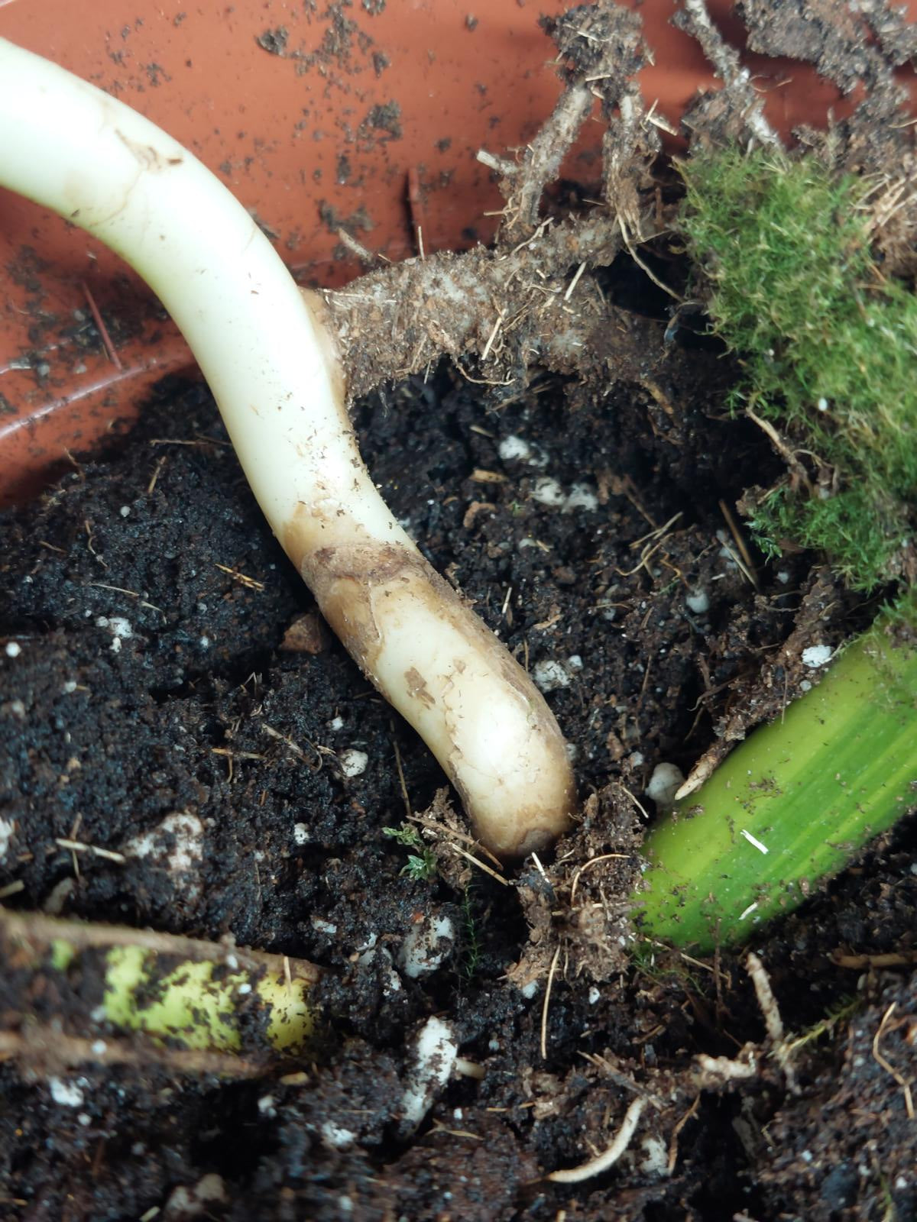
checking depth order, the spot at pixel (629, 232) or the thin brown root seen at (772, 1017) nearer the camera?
thin brown root seen at (772, 1017)
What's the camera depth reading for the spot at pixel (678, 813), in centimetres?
16.7
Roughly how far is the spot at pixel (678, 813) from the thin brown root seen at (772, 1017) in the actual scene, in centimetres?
3.1
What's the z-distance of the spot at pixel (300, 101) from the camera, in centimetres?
17.9
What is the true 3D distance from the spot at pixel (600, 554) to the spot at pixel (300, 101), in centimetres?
8.8
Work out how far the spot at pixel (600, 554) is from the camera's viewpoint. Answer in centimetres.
18.8
